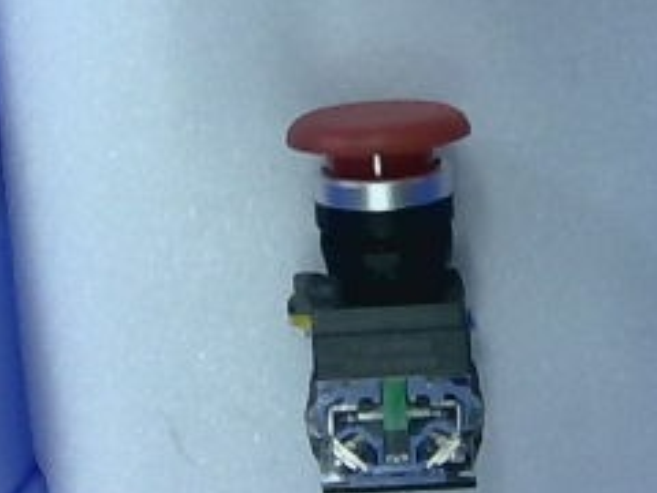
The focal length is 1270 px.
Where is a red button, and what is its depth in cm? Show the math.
Location: (370, 138)
Edge pixels: (292, 146), (464, 135)
Size in the image = sqrt((464 - 292)^2 + (146 - 135)^2) = 172 px
Real size ≈ 3.5 cm
Distance from the camera = focal length * real size / size in the image = 1270 * 3.5 / 172 = 25.8 cm
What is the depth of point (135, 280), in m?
0.290
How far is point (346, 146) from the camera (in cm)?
25.2
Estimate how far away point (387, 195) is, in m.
0.256
